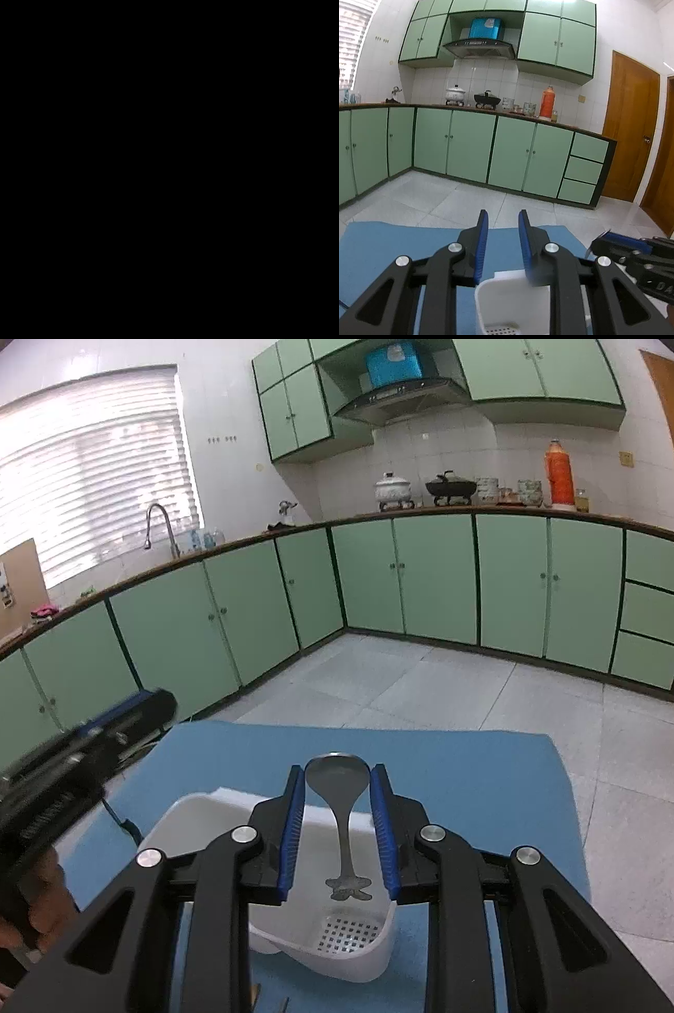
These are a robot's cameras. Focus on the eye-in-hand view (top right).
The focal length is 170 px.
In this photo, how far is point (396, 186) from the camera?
142.4 cm

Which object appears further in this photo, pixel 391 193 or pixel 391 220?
pixel 391 193

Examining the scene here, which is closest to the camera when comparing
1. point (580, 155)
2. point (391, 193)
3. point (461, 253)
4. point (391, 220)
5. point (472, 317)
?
point (461, 253)

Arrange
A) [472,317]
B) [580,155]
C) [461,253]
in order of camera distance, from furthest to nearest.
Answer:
[580,155], [472,317], [461,253]

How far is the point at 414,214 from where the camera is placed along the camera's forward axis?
44.05 inches

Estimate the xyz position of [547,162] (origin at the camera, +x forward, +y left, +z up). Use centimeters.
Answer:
(159.3, -38.2, 4.5)

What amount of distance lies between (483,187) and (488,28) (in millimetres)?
1812

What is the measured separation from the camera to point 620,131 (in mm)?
1877

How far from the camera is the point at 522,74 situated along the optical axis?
1.892m

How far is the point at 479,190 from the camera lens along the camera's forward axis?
5.596 feet

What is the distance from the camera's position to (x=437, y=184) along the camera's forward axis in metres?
1.657

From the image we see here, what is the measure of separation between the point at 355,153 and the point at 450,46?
4.707 ft

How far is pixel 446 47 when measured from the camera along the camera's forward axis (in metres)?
1.538

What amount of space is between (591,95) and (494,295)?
88.00 inches

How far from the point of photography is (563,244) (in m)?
0.371

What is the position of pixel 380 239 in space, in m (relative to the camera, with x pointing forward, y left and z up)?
(0.261, 0.256, -0.143)

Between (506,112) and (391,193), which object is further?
(506,112)

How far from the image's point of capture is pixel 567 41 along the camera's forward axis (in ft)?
4.331

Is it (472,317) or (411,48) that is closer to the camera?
(472,317)

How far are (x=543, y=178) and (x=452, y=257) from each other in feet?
5.304

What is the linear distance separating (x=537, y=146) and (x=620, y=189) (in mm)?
1531

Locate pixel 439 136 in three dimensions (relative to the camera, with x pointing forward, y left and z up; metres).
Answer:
(1.695, 0.693, 0.328)

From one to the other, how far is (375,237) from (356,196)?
1194 mm
